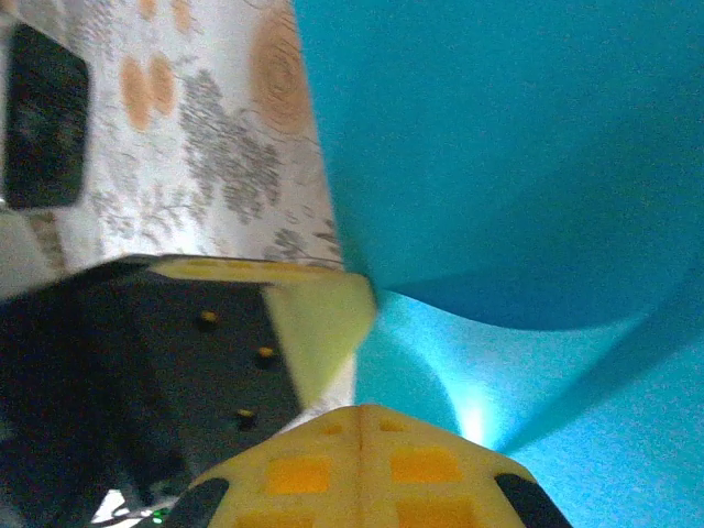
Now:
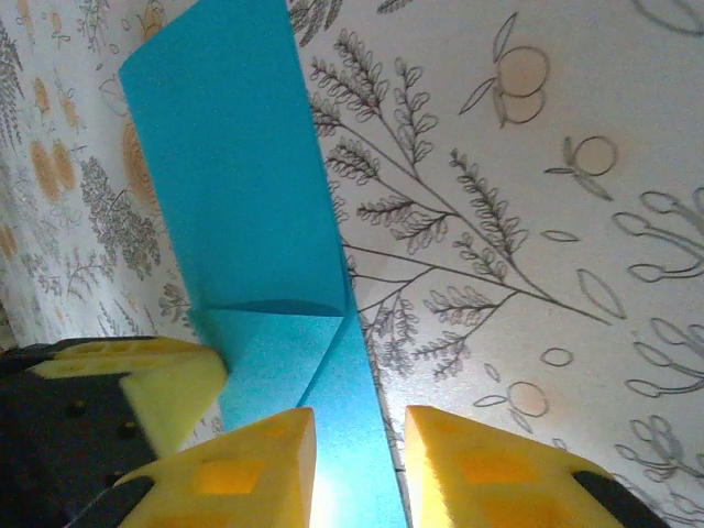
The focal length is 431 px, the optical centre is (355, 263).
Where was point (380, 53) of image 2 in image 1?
out of view
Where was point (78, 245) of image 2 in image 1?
[163, 181]
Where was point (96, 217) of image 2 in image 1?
[194, 146]
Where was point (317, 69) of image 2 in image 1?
out of view
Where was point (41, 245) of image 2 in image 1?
[116, 181]
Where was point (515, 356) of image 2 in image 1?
out of view
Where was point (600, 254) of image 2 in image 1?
out of view
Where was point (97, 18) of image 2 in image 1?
out of view
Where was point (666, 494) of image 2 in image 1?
out of view
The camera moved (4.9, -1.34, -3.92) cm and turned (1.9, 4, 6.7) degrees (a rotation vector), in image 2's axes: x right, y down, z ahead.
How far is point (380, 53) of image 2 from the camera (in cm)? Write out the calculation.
In image 1: out of view, so can't triangulate
Estimated depth ≈ 9.7 cm
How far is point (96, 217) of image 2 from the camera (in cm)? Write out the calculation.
In image 1: (194, 146)
Lens distortion: small
With the camera's turn undone = (194, 146) rotated by (-1.9, -4, -6.7) degrees = (148, 180)
Parallax in x = 148 - 96 = 52 px
Pixels from centre = 148 - 355 = -207 px
Depth = (focal length × move right - pixels from centre × move ahead) / parallax = (431 × 4.9 - (-207) × (-3.92)) / 52 = (2111.9 - 811.44) / 52 = 1300.46 / 52 = 25.0 cm
